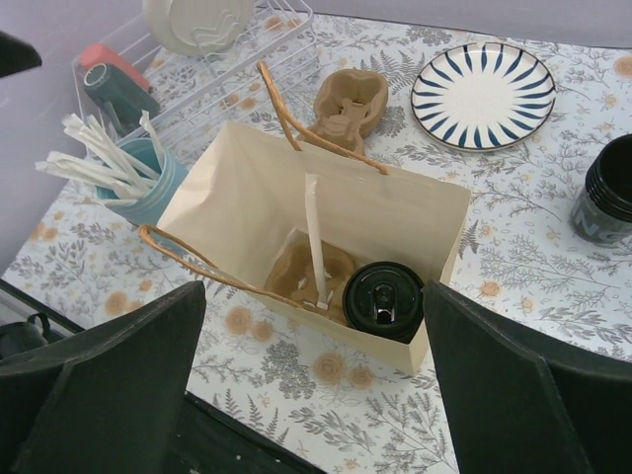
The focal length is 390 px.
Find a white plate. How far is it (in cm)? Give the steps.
Pixel: (484, 96)
Edges: (411, 96), (555, 96)
Size in pixels = 555 - 411 = 144 px
True size ~ 20.4 cm
Depth = focal length * true size / size in pixels = 390 * 20.4 / 144 = 55.2 cm
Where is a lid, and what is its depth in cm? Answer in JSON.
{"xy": [382, 298], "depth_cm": 40.2}
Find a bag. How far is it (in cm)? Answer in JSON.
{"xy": [233, 212], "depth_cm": 38.1}
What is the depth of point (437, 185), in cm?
26.8
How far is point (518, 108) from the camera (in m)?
0.566
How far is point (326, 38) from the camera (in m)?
0.729
